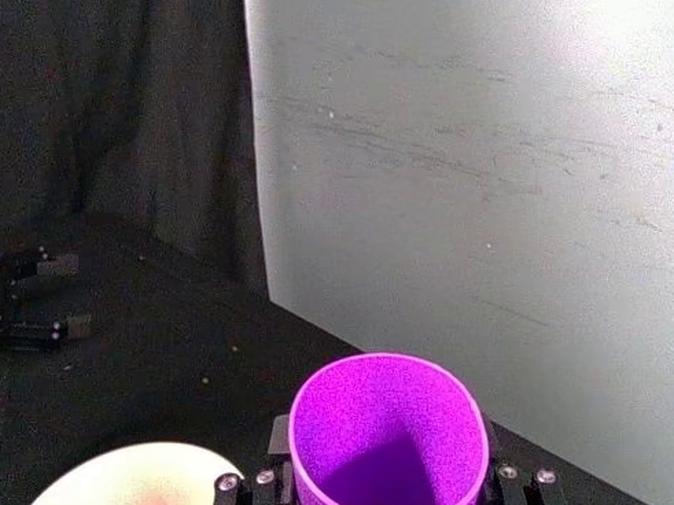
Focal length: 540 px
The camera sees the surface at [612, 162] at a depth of 25.3 in.
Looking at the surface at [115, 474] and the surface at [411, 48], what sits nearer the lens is the surface at [115, 474].
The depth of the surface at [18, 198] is 34.3 in.
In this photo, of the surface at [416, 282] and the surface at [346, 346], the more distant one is the surface at [416, 282].
